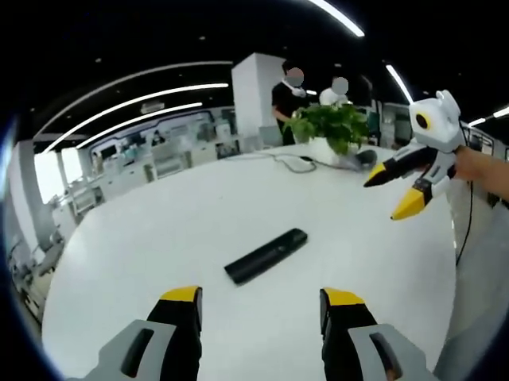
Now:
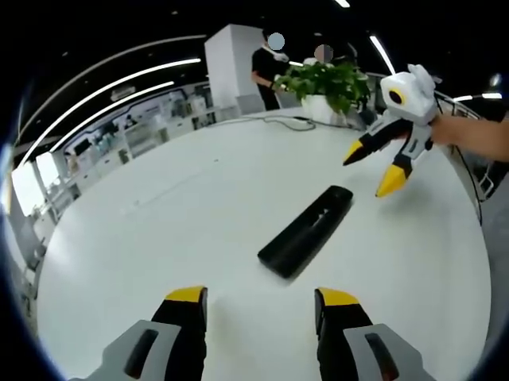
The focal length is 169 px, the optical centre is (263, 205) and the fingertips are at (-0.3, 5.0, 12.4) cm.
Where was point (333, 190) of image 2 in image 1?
[294, 233]
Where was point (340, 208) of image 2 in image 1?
[294, 247]
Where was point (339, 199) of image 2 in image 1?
[294, 241]
